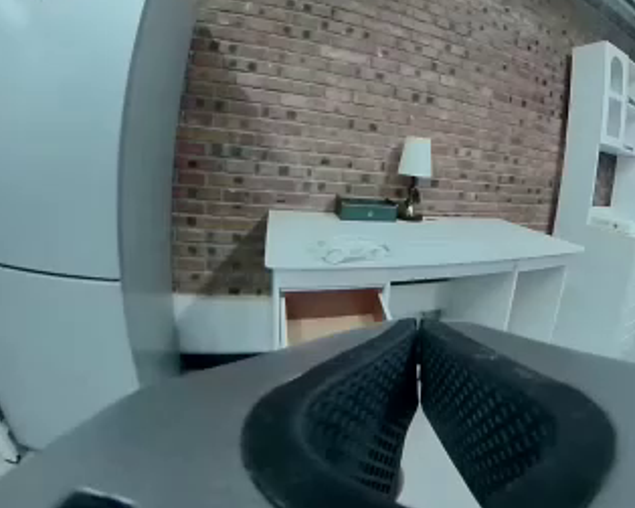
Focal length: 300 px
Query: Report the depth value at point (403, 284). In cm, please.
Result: I'd estimate 150.2 cm.
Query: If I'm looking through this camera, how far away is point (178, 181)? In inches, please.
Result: Roughly 51.2 in from the viewpoint.
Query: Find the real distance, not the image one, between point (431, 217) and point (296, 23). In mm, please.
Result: Best guess: 1161 mm.
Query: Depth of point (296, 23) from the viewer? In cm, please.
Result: It's about 113.3 cm away.
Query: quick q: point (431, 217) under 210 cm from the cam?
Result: Yes.
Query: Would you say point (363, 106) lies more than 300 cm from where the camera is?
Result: No.
